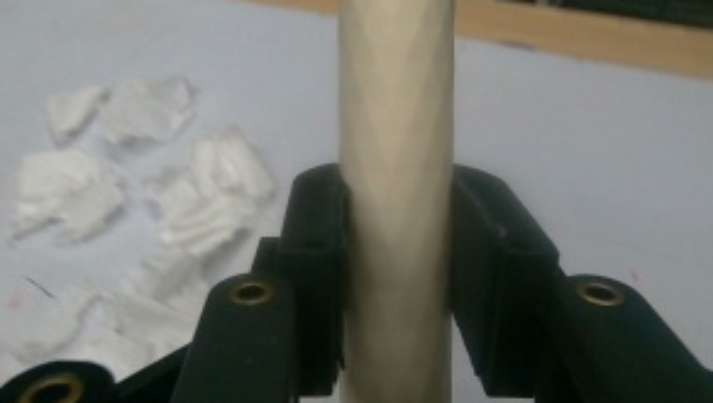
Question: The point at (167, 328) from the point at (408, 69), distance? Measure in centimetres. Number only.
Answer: 20.1

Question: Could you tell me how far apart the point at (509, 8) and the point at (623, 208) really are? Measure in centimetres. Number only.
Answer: 24.5

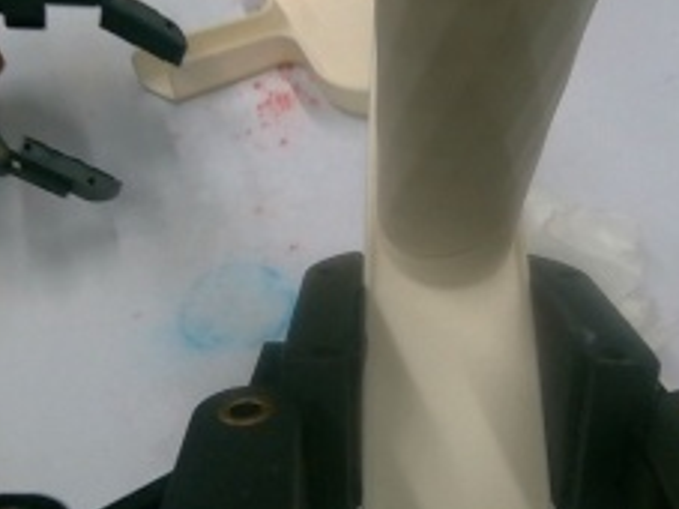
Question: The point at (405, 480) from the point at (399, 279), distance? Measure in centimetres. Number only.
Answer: 3.0

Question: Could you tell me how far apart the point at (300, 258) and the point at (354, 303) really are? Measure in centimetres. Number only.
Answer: 19.0

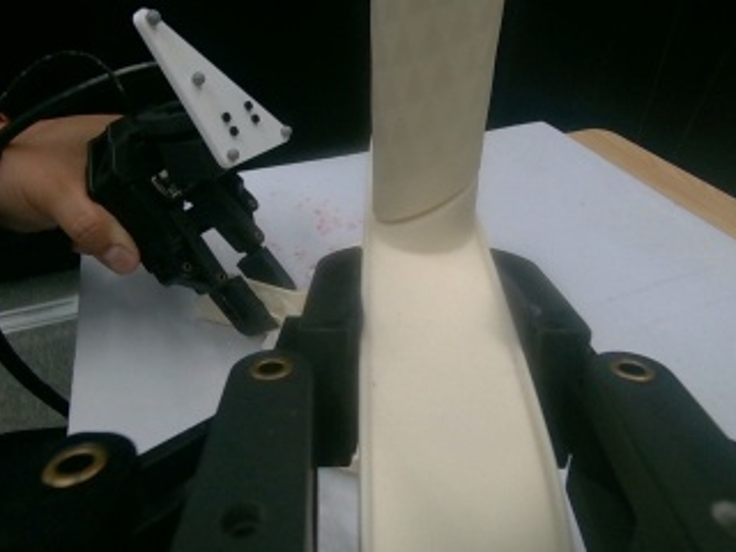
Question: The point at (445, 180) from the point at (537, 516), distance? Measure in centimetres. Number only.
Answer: 6.2

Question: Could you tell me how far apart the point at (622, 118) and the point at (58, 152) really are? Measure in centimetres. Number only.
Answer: 146.3

